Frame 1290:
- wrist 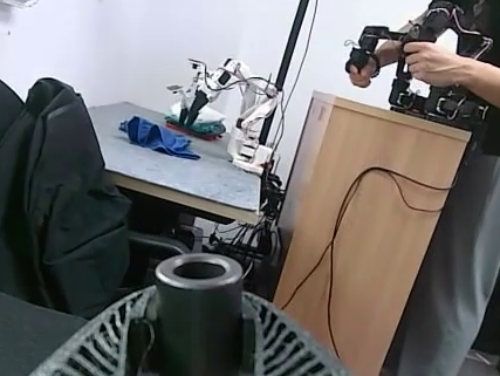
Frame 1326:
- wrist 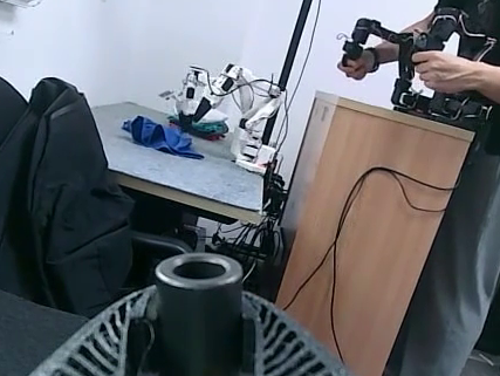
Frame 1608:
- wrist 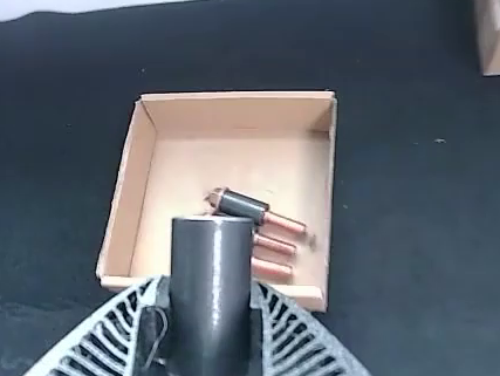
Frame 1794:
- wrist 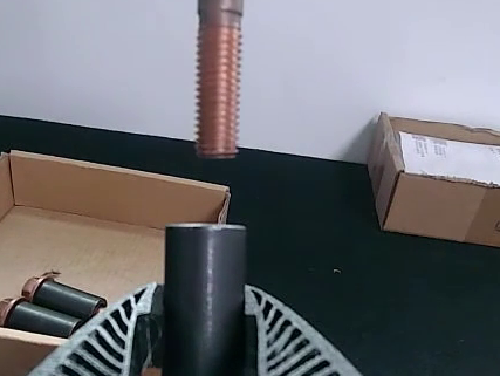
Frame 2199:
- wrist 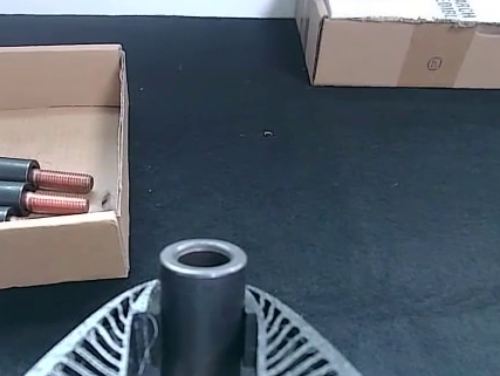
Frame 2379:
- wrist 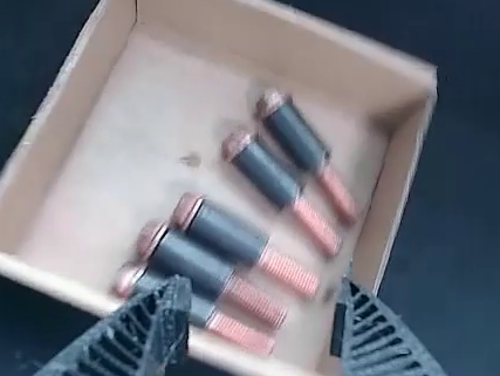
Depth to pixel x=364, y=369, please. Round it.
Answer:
~10 centimetres
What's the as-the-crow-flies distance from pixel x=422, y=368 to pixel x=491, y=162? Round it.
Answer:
~25 centimetres
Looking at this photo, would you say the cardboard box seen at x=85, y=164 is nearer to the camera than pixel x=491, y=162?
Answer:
yes
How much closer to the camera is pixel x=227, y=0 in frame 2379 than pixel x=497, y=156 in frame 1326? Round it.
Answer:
79 centimetres
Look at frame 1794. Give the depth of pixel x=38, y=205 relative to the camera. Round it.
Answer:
~38 centimetres
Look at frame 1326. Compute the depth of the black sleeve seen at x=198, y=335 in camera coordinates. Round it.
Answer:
~12 centimetres
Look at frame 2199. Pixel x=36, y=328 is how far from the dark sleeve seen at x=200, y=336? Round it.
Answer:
~16 centimetres
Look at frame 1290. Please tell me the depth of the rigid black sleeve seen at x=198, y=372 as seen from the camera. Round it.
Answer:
~12 centimetres
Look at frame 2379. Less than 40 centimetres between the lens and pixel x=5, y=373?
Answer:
yes
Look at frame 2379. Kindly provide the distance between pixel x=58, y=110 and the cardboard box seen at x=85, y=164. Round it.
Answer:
~4 centimetres
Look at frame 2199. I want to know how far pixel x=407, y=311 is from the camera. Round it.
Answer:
~25 centimetres
